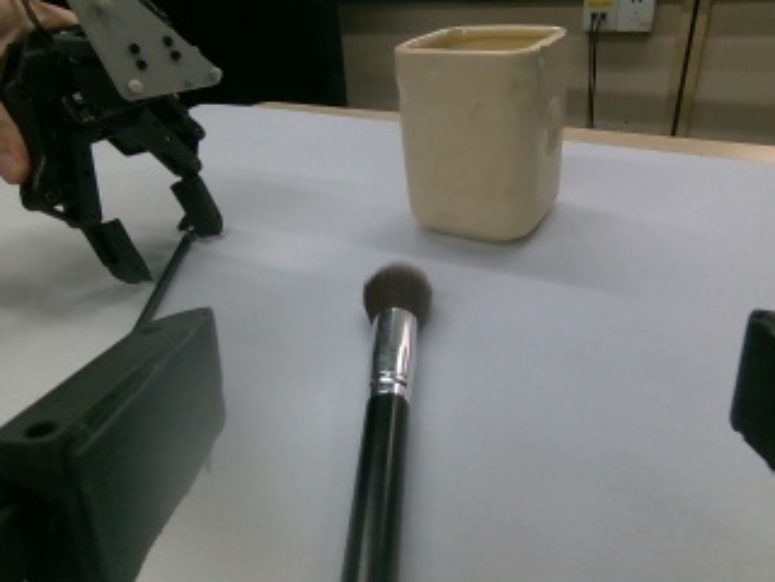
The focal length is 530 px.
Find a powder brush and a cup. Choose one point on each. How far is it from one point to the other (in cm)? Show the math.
Powder brush: at (386, 413), depth ≈ 19.1 cm
Cup: at (480, 127), depth ≈ 27.4 cm
Offset in the image plane ≈ 13.6 cm
Depth offset = 27.4 - 19.1 = 8.3 cm
Distance = √(offset in the image plane² + depth offset²) = √(13.6² + 8.3²) = 15.9 cm
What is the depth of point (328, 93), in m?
1.41
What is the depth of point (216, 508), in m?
0.18
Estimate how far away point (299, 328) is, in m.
0.26
